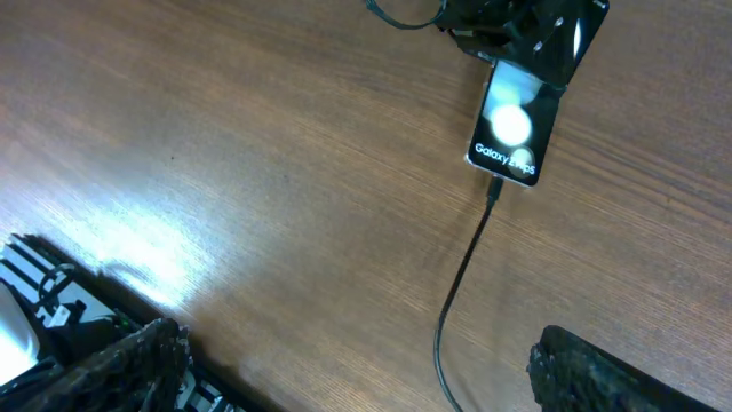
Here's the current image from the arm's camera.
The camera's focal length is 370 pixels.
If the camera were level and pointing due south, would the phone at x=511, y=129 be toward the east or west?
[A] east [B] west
B
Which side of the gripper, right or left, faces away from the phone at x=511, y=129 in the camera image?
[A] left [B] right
A
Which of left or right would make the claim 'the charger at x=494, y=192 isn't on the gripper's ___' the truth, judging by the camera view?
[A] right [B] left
B
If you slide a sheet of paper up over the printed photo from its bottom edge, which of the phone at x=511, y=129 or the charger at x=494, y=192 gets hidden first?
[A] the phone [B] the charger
B
